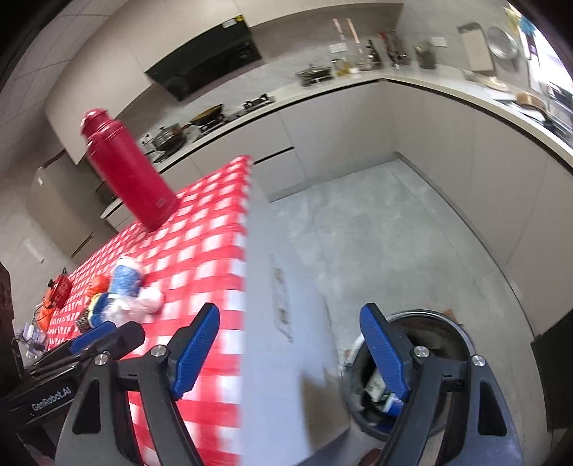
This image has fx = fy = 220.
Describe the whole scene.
This is a kitchen with pale cabinets and a light countertop that curves around a grey tiled floor. In the foreground, a table with a checkered covering holds a bottle and some packaged items, and an open bin stands on the floor. Parts of black and blue grippers show along the bottom edge.
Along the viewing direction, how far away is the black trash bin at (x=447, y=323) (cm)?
29.4
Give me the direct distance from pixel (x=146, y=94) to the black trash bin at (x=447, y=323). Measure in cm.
247.5
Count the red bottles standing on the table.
There is one red bottle on the table.
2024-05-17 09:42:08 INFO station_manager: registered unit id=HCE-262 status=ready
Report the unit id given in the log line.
HCE-262
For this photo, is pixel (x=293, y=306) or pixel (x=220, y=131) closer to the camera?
pixel (x=293, y=306)
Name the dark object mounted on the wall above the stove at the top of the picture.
A black range hood
